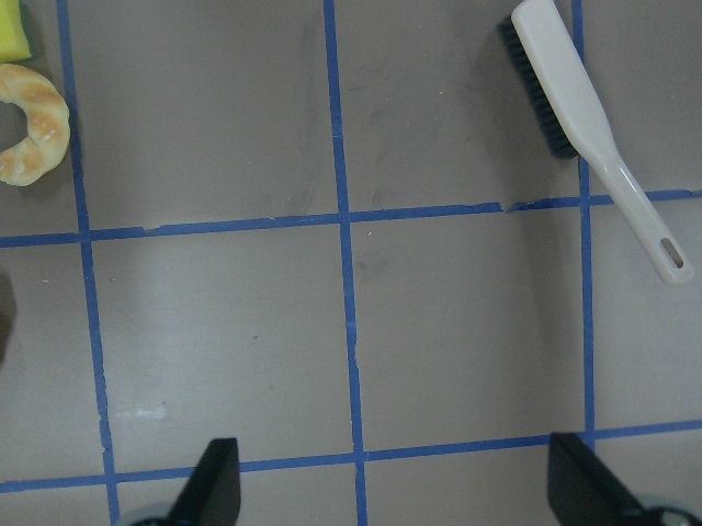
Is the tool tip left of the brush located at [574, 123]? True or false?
True
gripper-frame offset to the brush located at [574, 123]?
Right by 18.0 cm / up by 15.4 cm / forward by 29.7 cm
